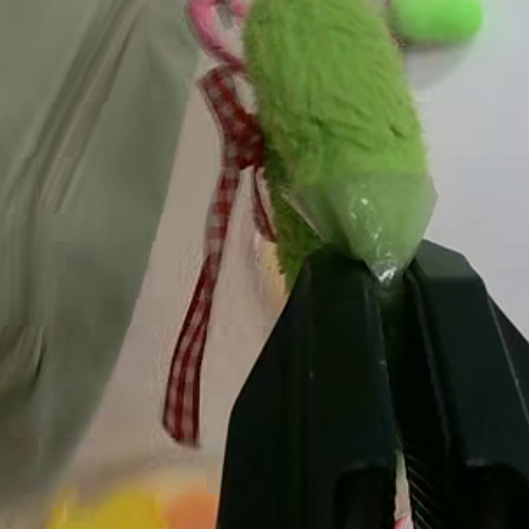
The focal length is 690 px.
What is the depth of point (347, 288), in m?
0.077
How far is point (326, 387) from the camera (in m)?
0.065
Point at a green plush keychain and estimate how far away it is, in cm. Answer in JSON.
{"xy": [333, 123], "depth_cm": 9.6}
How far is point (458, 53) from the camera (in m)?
0.677
